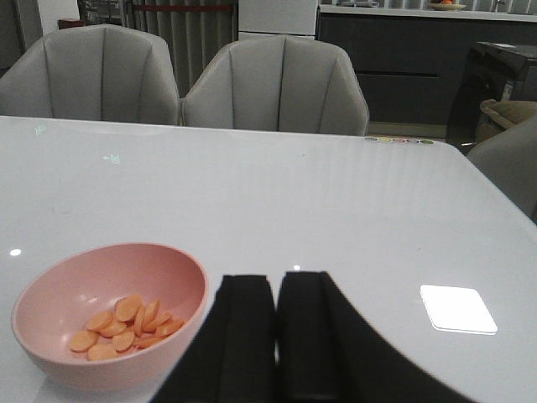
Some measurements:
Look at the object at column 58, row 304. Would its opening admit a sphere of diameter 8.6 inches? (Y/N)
N
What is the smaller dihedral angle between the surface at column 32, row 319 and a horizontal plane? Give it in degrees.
72
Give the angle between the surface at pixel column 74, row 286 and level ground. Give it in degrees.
65
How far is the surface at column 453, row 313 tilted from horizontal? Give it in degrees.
1
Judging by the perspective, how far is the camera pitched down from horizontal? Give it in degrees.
27
